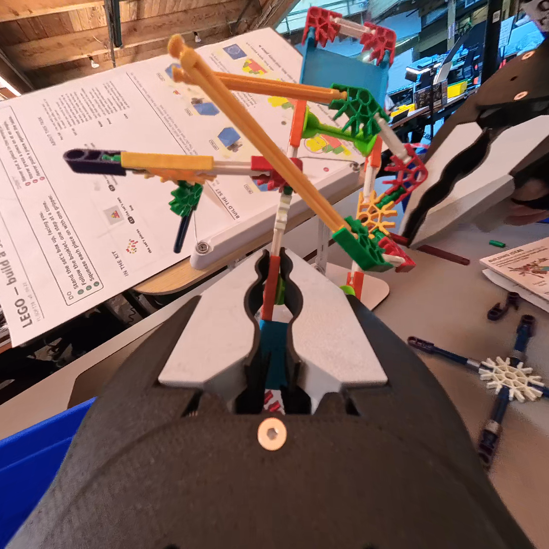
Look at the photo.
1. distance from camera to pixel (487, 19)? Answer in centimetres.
It's 97.1 centimetres away.
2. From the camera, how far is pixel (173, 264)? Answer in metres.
Looks like 0.214 metres.
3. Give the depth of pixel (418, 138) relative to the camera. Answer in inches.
Estimated at 104.8 inches.
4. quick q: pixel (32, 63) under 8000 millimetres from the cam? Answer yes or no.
yes
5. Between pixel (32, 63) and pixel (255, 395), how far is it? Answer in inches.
Straight line: 239.6 inches.
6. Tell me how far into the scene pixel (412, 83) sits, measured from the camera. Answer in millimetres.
3852 millimetres, roughly.
